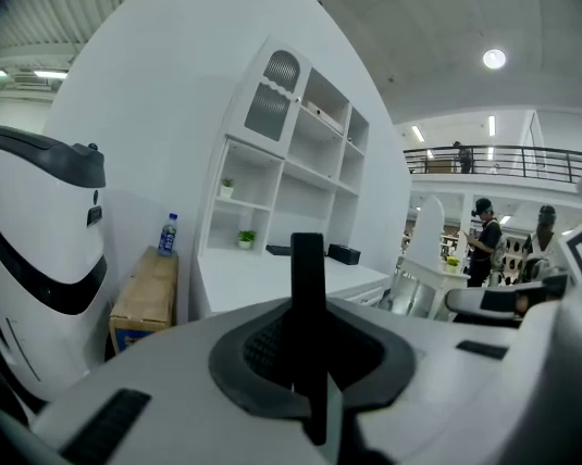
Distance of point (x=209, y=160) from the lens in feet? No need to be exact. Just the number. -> 3
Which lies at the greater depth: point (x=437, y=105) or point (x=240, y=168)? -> point (x=437, y=105)
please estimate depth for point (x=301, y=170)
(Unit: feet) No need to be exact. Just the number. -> 3
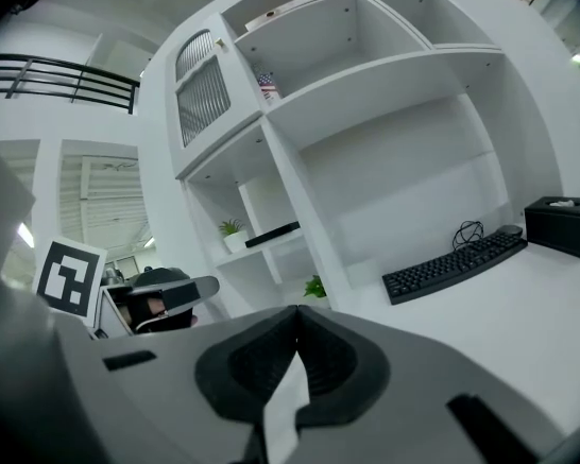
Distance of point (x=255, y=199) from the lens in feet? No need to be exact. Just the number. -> 2
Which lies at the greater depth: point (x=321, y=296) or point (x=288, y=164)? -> point (x=321, y=296)
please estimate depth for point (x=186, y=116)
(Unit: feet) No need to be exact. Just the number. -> 1
